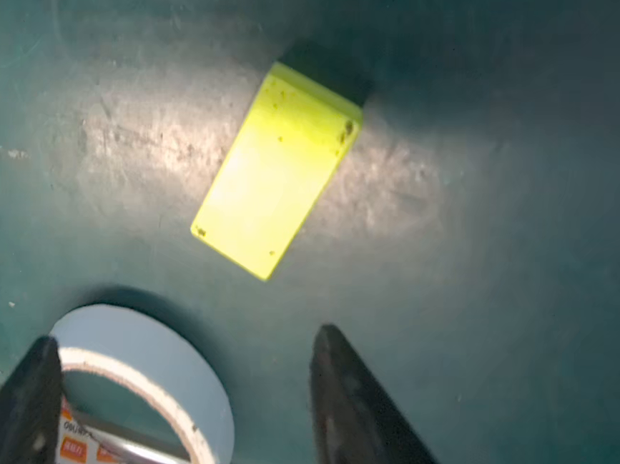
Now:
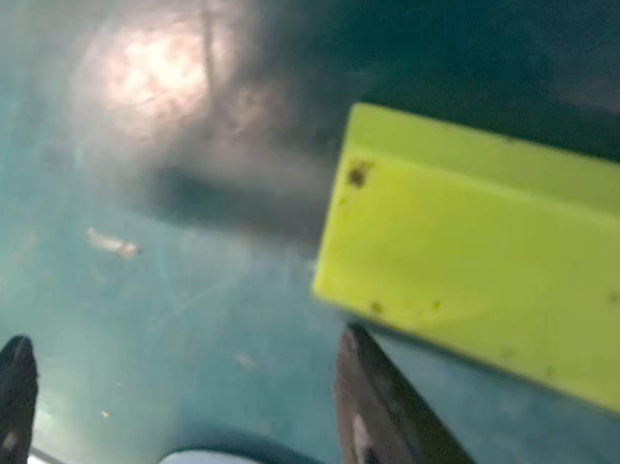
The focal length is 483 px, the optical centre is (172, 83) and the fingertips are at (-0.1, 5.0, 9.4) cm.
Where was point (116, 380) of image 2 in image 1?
[17, 268]
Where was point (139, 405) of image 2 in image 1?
[35, 285]
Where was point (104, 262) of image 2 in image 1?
[7, 170]
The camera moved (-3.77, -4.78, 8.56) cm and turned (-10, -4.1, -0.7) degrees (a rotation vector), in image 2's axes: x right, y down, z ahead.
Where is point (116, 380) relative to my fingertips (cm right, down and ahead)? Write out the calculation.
Same point in image 1: (17, 268)
Lens distortion: small
With the camera's turn undone = (17, 268) rotated by (10, 4.1, 0.7) degrees = (59, 172)
Shift in y = 172 − 380 = -208 px
Pixels from centre = 172 − 83 = 89 px
Depth = (focal length × move down − pixels from centre × move ahead) ÷ shift = (483 × (-4.78) − 89 × 8.56) ÷ (-208) = (-2308.74 − 761.84) ÷ (-208) = -3070.58 ÷ (-208) = 14.8 cm
Right of the camera ≈ -1.7 cm
Down from the camera ≈ 8.6 cm
From the fingertips = (right, down, depth) − fingertips = (-1.7, 8.6, 14.8) − (-0.1, 5.0, 9.4) = (-1.6, 3.6, 5.4) cm
Between the fingers? no
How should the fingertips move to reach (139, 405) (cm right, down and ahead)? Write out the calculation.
Same point in image 1: (35, 285)
Lens distortion: small
With the camera's turn undone = (35, 285) rotated by (10, 4.1, 0.7) degrees = (76, 188)
Shift in y = 188 − 405 = -217 px
Pixels from centre = 188 − 83 = 105 px
Depth = (focal length × move down − pixels from centre × move ahead) ÷ shift = (483 × (-4.78) − 105 × 8.56) ÷ (-217) = (-2308.74 − 898.8) ÷ (-217) = -3207.54 ÷ (-217) = 14.8 cm
Right of the camera ≈ -1.0 cm
Down from the camera ≈ 9.3 cm
From the fingertips = (right, down, depth) − fingertips = (-1.0, 9.3, 14.8) − (-0.1, 5.0, 9.4) = (-0.9, 4.3, 5.4) cm
Between the fingers? no
